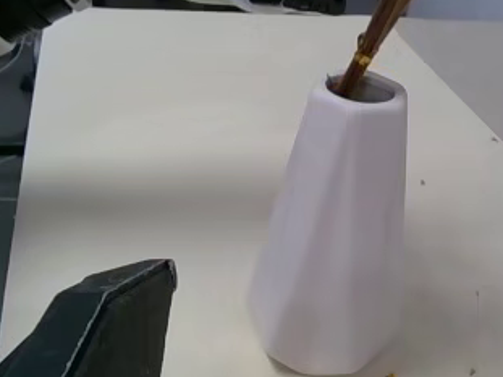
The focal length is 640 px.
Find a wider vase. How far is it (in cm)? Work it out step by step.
Position in the image: (325, 292)
Opposite edges: (324, 374), (331, 80)
Size in the image = √((331 - 324)² + (374 - 80)²) = 294 px
True size ≈ 14.3 cm
Depth = focal length × true size / size in the image = 640 × 14.3 / 294 = 31.1 cm
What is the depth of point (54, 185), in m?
0.45
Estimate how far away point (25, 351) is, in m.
0.07
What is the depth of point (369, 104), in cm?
26.1
